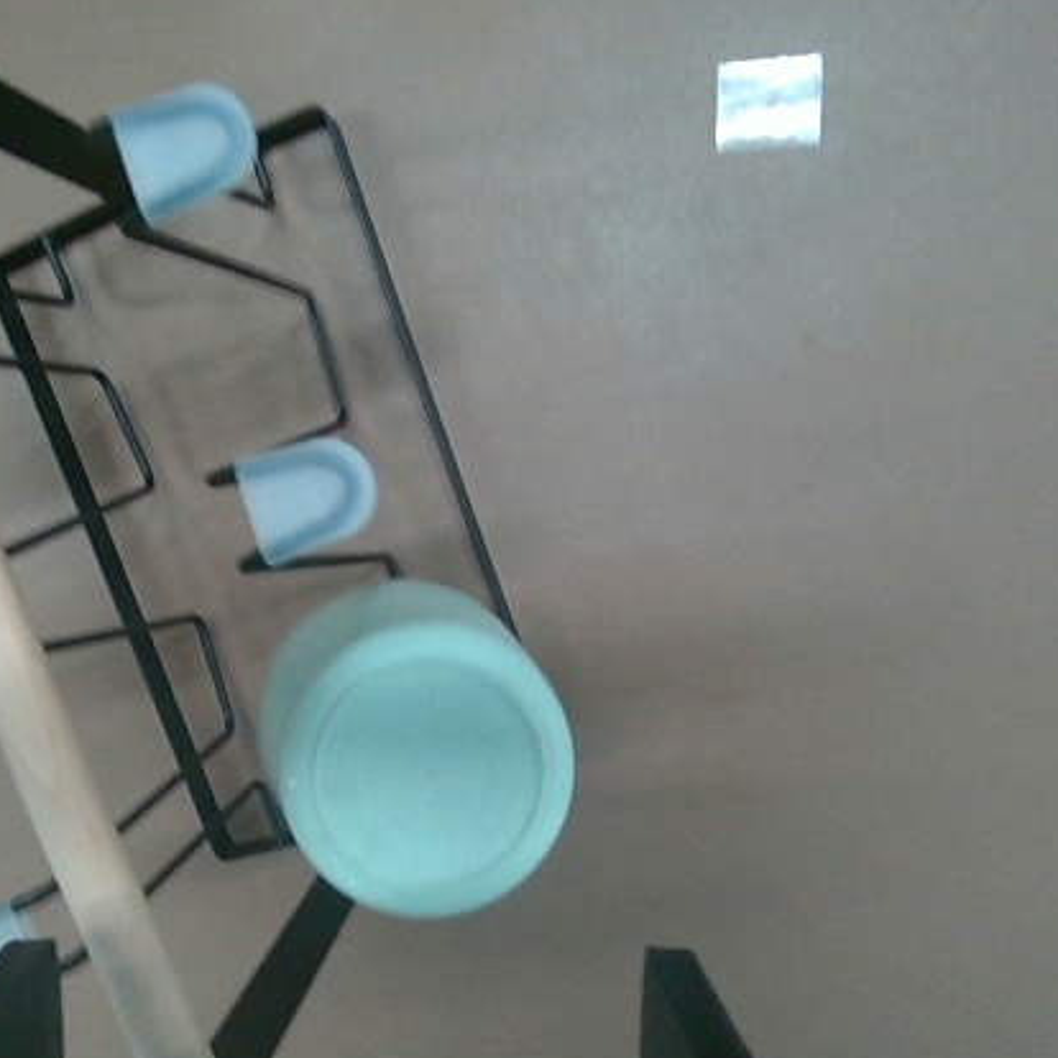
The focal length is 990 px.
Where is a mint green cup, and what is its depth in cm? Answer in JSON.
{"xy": [415, 739], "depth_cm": 20.6}
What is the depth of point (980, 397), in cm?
29.8
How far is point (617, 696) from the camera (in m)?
0.334
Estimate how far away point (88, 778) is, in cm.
17.7
